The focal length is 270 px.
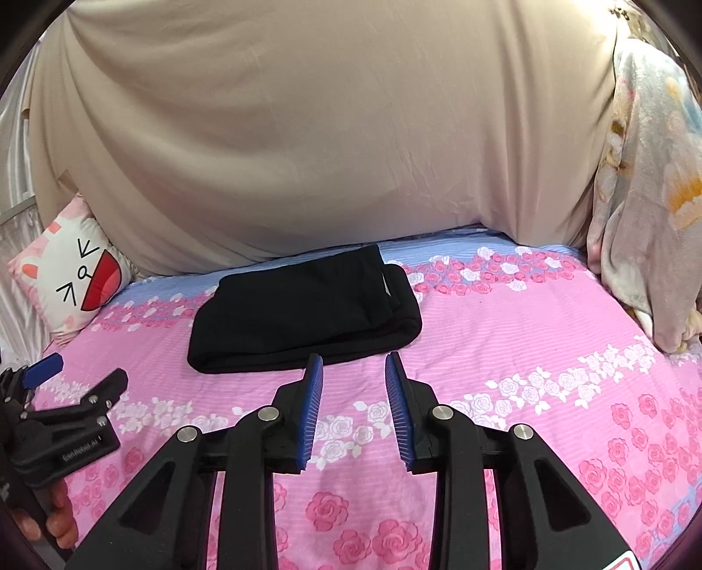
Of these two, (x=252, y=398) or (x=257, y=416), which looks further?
(x=252, y=398)

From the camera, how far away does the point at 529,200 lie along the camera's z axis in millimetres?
426

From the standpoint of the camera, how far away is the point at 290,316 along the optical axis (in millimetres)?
345

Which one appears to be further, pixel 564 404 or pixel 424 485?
pixel 564 404

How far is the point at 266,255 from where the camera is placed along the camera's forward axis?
0.57 m

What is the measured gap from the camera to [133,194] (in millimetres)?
443

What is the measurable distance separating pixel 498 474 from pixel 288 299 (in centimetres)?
33.8

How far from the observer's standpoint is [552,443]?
0.18m

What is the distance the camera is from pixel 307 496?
0.615 feet

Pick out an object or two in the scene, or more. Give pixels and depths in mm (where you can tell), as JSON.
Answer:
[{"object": "pale floral blanket", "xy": [644, 197]}, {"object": "bedspread", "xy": [526, 373], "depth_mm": 259}]

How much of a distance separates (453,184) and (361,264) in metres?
0.23

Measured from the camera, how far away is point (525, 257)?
1.524 feet

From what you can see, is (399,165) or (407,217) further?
(407,217)

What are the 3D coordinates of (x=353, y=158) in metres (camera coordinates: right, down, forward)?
(0.002, -0.215, 0.390)

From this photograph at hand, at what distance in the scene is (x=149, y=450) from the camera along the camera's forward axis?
0.712ft

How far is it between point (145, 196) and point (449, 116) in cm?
62.9

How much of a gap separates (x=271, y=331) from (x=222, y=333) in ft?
0.23

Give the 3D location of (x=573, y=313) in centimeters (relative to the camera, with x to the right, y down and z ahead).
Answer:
(34.7, 2.9, 32.2)
